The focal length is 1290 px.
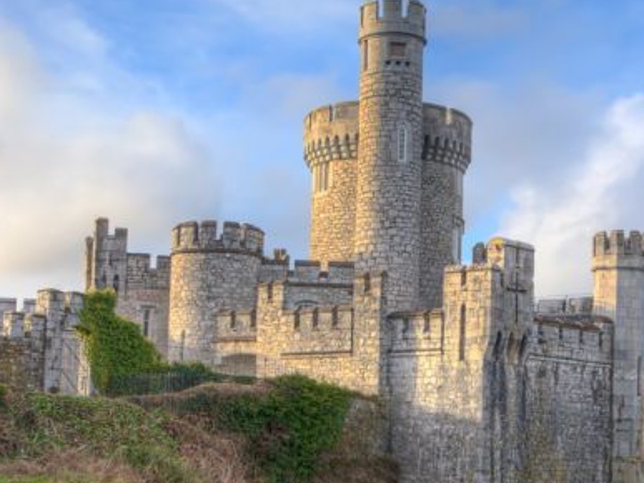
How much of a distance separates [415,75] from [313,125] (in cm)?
497

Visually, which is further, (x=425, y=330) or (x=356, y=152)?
(x=356, y=152)

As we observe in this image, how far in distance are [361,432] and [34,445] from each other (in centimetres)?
1216

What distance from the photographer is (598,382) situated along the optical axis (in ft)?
125

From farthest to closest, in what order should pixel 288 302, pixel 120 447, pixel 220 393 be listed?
pixel 288 302 → pixel 220 393 → pixel 120 447

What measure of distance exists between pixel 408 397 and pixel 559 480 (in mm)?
4930

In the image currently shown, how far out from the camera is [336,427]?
34.2m

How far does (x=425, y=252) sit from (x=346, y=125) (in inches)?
201

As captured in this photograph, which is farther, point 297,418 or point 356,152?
point 356,152

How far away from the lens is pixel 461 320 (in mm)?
34411

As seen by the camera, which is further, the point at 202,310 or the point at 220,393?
the point at 202,310

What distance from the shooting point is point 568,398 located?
1462 inches

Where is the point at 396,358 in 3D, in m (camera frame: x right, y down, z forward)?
(2.09, 3.27, 36.15)

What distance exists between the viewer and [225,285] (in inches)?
1693

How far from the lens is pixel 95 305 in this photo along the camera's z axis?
36.7 metres

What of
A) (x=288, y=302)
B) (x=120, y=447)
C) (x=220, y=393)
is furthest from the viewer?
(x=288, y=302)

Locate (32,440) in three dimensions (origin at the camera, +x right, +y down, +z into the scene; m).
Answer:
(-5.62, 3.86, 25.20)

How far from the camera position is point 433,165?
44.0 metres

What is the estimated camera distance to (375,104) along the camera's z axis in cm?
4168

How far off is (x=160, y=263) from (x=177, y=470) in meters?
20.1

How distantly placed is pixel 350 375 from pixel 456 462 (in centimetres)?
409

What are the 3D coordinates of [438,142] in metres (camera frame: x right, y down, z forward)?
(3.95, -3.36, 43.83)

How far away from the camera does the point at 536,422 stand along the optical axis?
117 feet
